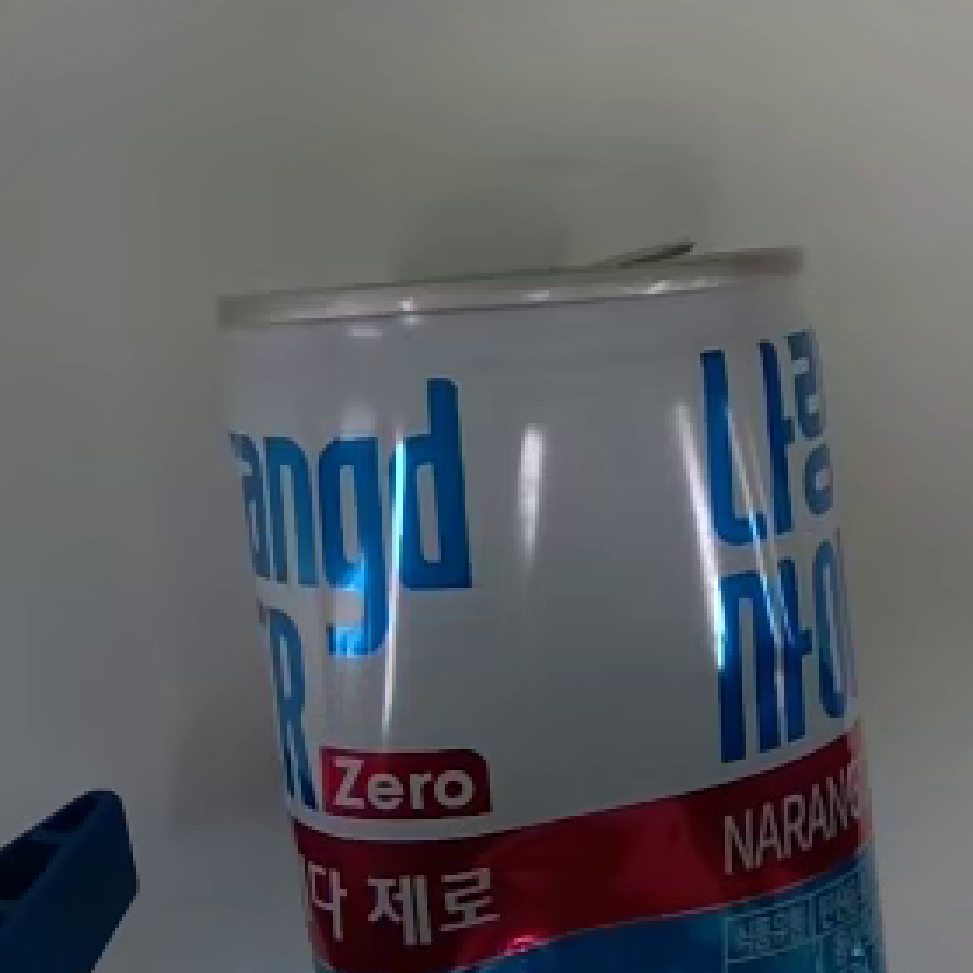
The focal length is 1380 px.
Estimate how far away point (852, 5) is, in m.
0.156
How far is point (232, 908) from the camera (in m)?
0.148
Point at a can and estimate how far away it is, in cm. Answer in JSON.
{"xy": [565, 691], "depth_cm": 10.4}
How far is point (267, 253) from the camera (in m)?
0.143
